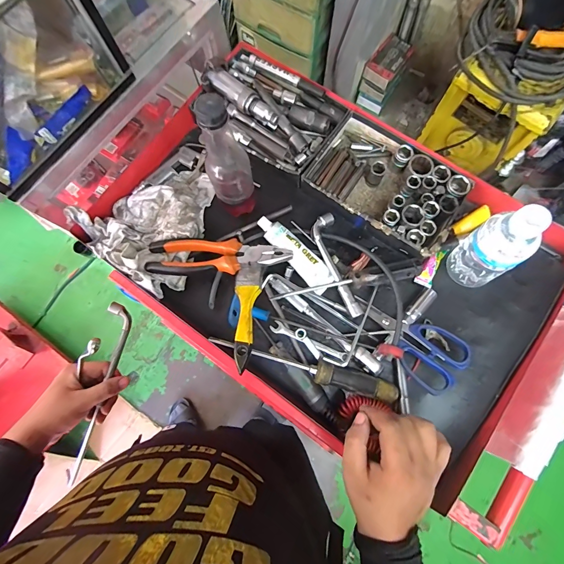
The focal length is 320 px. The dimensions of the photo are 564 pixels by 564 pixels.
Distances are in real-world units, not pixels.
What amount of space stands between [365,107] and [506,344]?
1.43 m

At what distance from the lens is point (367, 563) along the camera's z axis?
1.083ft

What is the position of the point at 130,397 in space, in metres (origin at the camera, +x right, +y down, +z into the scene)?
(-0.625, 0.477, 1.304)

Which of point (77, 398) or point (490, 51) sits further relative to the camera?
point (490, 51)

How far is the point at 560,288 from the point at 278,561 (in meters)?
0.49

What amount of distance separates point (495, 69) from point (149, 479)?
1.26 meters

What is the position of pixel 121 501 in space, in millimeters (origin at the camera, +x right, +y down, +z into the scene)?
(-132, 180, 259)

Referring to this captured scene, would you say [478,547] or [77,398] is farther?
[478,547]

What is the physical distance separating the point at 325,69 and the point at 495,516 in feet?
5.32

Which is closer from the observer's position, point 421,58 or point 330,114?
point 330,114

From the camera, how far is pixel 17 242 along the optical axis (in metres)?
1.41

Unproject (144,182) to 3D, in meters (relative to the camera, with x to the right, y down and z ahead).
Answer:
(-0.213, -0.154, 0.491)

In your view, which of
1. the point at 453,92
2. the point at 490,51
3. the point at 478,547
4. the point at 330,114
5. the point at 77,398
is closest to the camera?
the point at 77,398

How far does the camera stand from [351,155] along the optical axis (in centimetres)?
48.6

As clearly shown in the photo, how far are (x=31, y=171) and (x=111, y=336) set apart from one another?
1.14m

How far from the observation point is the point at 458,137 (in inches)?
44.16

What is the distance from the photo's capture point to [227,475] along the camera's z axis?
0.31 m

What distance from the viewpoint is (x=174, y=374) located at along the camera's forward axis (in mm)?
1329

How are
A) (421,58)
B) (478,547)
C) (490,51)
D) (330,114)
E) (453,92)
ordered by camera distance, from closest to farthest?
(330,114)
(490,51)
(453,92)
(478,547)
(421,58)

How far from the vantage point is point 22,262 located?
1.40 meters

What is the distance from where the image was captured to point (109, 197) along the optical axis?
1.526 feet

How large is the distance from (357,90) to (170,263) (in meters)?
1.45

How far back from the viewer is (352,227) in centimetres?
48.2
